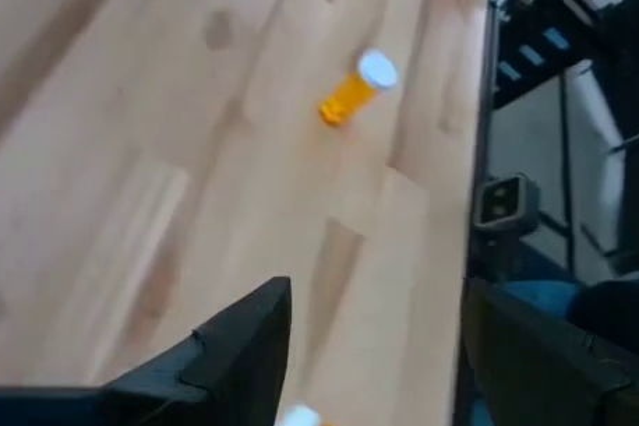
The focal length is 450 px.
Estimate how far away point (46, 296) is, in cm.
20.8
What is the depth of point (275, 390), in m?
0.089
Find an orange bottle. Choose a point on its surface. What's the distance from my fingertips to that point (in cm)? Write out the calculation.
Where the fingertips would meet: pixel (385, 300), depth ≈ 11.0 cm
Orange bottle: pixel (373, 78), depth ≈ 29.7 cm
Ahead = object depth − fingertip depth = 29.7 − 11.0 = 18.7 cm
Right of the fingertips ≈ 1.0 cm
Down from the fingertips ≈ -11.3 cm
Straight-line distance = √(ahead² + right² + down²) = √(18.7² + 1.0² + (-11.3)²) = 21.9 cm
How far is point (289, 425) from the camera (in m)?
0.253
